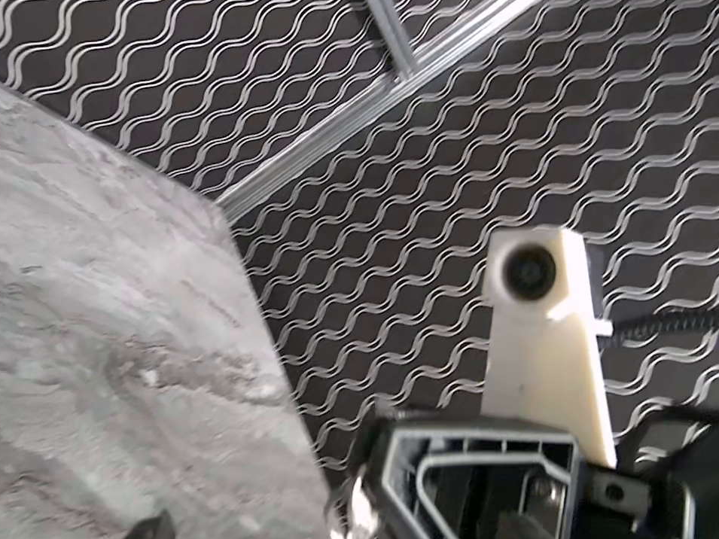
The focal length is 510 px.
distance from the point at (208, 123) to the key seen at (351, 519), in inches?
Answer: 28.3in
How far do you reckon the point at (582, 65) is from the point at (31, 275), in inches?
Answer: 29.1in
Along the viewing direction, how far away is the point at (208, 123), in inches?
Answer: 29.7in
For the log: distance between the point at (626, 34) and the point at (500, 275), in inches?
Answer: 27.1in
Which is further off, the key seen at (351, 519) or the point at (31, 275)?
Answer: The point at (31, 275)
